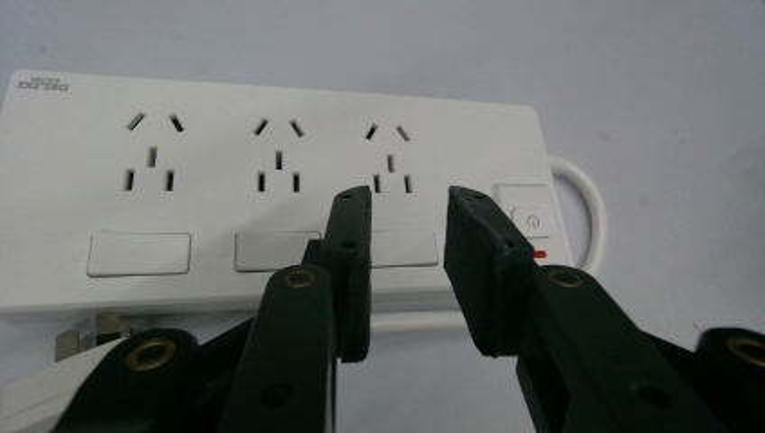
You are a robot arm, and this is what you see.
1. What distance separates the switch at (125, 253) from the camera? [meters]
Approx. 0.125 meters
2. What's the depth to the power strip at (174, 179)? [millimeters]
Approx. 137 millimeters
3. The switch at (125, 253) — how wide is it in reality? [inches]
Approx. 0.5 inches
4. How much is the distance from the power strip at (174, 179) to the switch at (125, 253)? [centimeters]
Approx. 2.9 centimeters
